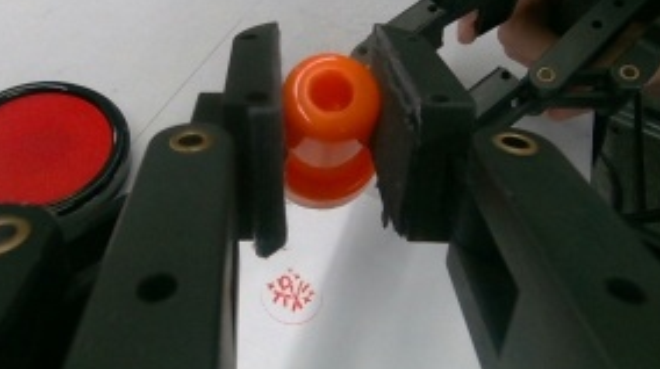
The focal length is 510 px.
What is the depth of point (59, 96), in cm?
21.5
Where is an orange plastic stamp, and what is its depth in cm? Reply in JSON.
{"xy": [328, 87], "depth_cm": 9.8}
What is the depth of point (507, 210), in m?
0.062
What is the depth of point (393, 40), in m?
0.098
